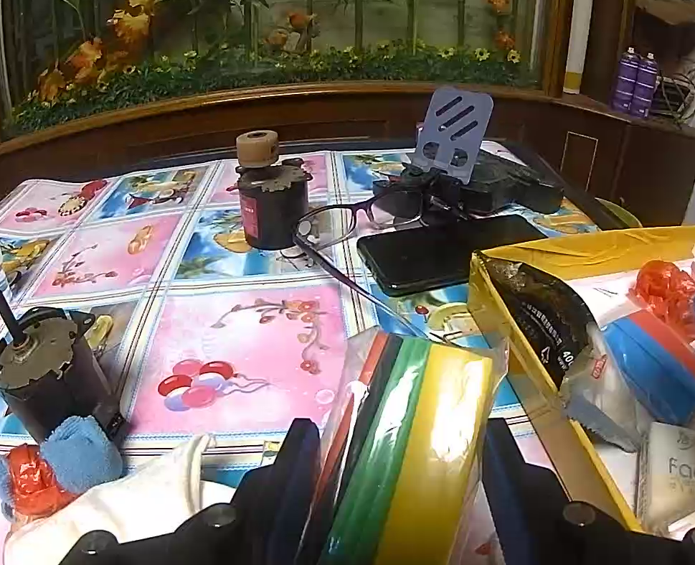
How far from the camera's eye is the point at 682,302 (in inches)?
9.22

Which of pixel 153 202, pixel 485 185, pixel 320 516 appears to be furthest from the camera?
pixel 153 202

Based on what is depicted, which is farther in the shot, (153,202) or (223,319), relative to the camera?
(153,202)

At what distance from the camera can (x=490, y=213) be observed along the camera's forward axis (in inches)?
16.50

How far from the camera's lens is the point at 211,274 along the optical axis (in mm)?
337

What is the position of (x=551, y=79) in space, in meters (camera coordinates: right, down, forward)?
(0.621, -0.656, 1.178)

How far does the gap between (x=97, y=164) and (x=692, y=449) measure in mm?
1432

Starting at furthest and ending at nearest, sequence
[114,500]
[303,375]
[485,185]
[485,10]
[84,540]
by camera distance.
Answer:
[485,10]
[485,185]
[303,375]
[114,500]
[84,540]

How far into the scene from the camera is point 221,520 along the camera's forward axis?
0.072 metres

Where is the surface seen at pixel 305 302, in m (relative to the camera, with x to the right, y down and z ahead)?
(-0.029, 0.014, 0.302)

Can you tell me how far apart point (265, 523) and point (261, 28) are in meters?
1.321

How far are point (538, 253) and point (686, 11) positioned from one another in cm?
148.2

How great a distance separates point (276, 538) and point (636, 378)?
0.222m

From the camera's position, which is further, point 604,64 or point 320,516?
point 604,64

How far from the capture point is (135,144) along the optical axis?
1.145 meters

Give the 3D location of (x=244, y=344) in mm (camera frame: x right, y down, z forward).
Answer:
(-64, 37, 268)

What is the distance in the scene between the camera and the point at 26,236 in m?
0.425

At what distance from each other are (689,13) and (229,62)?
1491mm

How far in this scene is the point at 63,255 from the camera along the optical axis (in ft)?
1.249

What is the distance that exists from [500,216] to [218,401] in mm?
296

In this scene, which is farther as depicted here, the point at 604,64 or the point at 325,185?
the point at 604,64

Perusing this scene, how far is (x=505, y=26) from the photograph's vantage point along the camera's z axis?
115.6 centimetres

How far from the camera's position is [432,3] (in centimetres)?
112.8
